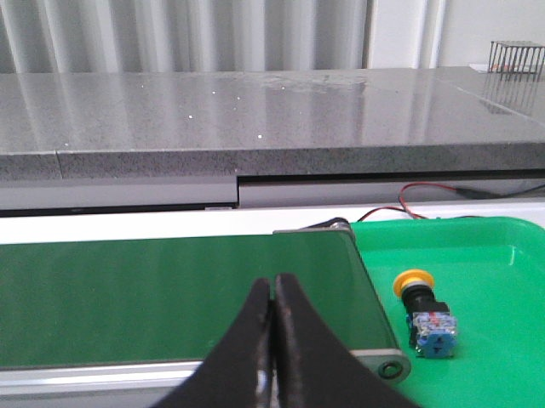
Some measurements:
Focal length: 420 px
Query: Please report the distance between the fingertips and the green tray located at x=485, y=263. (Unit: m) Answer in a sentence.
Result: The separation between the fingertips and the green tray located at x=485, y=263 measures 0.428 m.
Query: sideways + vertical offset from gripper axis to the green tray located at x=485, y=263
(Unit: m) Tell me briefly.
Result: Move the gripper 0.234 m right and 0.166 m down.
